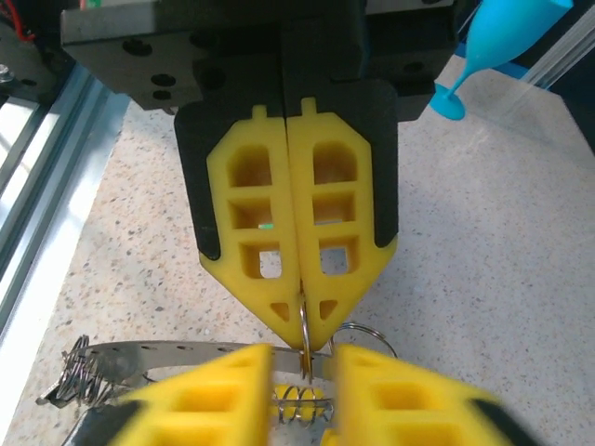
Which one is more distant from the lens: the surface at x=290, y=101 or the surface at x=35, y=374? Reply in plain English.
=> Of the surface at x=290, y=101 and the surface at x=35, y=374, the one with the larger depth is the surface at x=35, y=374.
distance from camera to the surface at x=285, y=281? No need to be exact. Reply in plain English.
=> From the look of it, the surface at x=285, y=281 is 0.09 m from the camera.
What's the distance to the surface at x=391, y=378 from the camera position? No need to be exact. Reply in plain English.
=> The range from the camera to the surface at x=391, y=378 is 0.07 m.
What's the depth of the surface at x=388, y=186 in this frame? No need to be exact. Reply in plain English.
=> The surface at x=388, y=186 sits 0.09 m from the camera.
